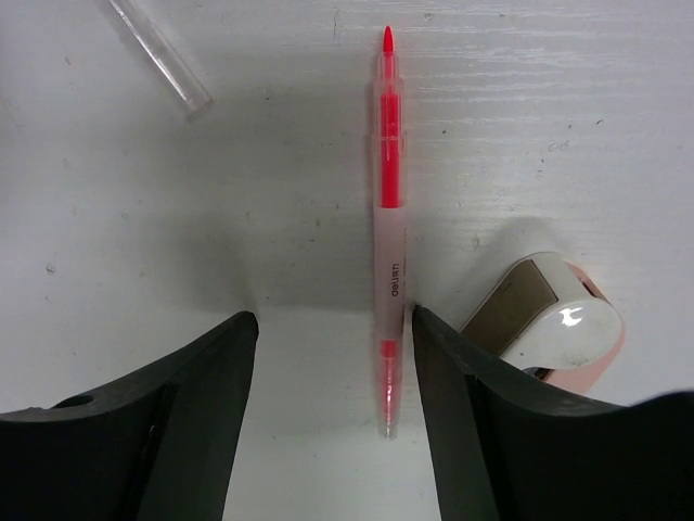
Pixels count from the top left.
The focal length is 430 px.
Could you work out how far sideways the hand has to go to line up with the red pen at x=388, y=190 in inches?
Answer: right 0.7 inches
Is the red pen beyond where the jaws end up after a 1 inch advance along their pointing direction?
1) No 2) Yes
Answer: 1) No
